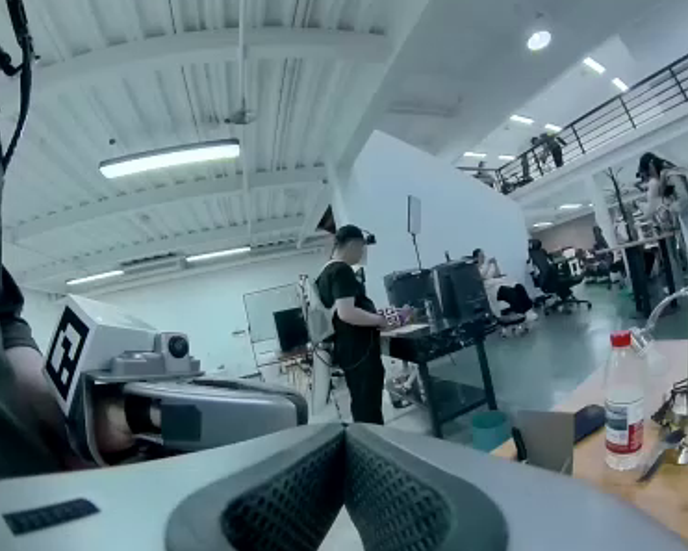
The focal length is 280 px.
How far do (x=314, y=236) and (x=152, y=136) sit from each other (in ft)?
9.295

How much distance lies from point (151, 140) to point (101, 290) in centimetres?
320.5

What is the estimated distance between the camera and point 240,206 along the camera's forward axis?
4.023 m

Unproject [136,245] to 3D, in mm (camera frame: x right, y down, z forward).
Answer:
(-3389, -523, 4015)

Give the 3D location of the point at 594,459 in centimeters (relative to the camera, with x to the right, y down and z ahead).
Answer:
(44.2, 31.8, 33.0)

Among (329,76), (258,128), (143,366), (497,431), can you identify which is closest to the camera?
(143,366)

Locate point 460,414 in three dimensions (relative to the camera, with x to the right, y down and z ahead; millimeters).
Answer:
(723, 858, 1532)

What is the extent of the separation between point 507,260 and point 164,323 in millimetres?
5390

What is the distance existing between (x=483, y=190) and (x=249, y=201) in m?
3.465

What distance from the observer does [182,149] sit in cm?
202.5

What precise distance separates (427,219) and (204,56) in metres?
3.021

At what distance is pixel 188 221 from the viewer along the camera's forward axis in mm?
4000

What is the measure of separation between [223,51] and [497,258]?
4.020 meters

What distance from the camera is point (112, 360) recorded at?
0.144m

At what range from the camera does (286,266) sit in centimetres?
448.0

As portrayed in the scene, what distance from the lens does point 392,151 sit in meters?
3.616

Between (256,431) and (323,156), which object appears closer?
(256,431)

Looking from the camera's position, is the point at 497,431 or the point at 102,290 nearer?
the point at 497,431

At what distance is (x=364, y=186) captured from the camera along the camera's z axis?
11.176 ft

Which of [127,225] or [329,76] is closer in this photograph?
[329,76]

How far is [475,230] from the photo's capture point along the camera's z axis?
382.1cm

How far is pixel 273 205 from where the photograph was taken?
4.232 meters

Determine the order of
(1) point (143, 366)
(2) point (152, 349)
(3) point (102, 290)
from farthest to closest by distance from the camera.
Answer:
(3) point (102, 290) → (2) point (152, 349) → (1) point (143, 366)
